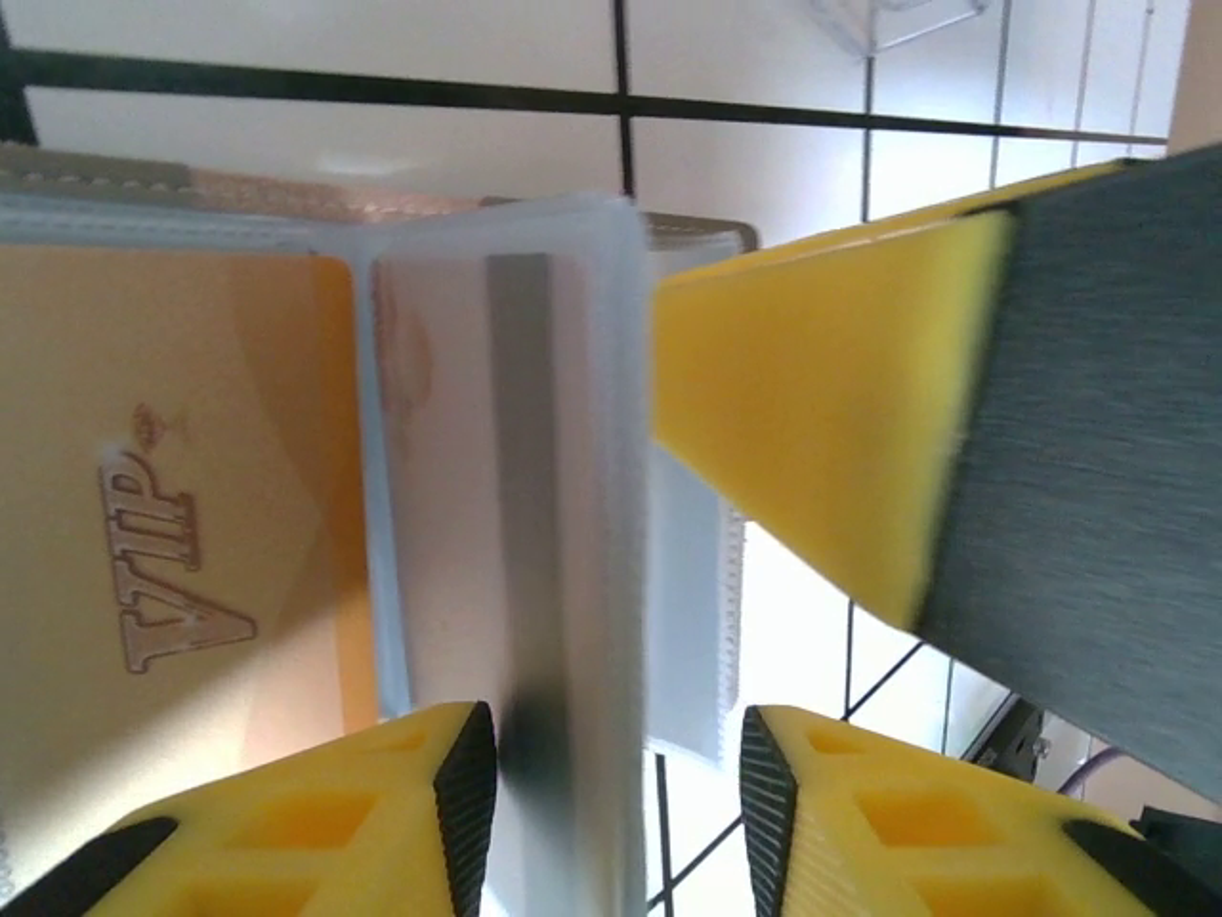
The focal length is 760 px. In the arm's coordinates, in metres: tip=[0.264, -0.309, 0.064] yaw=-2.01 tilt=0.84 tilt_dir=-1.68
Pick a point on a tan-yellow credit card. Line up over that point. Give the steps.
Tan-yellow credit card: at (182, 556)
Spot straight below the gripper: (432, 638)
Error right in the image ≈ -0.035 m
Error up in the image ≈ 0.022 m
Image right, in the arm's axes = (cos(yaw), sin(yaw)) = (cos(-2.01), sin(-2.01)) = (-0.425, -0.905)
Image up, in the arm's axes = (-sin(yaw), cos(yaw)) = (0.905, -0.425)
Move = error right × image right + error up × image up = -0.035 × (-0.425, -0.905) + 0.022 × (0.905, -0.425) = (0.035, 0.022) m
Target = tip + move = (0.264, -0.309) + (0.035, 0.022) = (0.299, -0.287) m
Distance to move = √(0.035² + 0.022²) = 0.041 m
Lined up already (within 0.02 m)? 0.041 ≥ 0.02, so no
